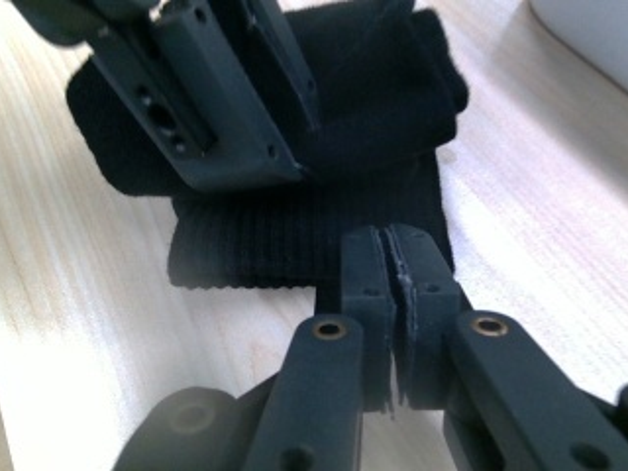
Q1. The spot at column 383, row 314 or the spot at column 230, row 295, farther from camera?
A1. The spot at column 230, row 295.

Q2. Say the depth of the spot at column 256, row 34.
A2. 3.5 in.

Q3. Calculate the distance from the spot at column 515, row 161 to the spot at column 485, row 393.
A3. 3.9 in.

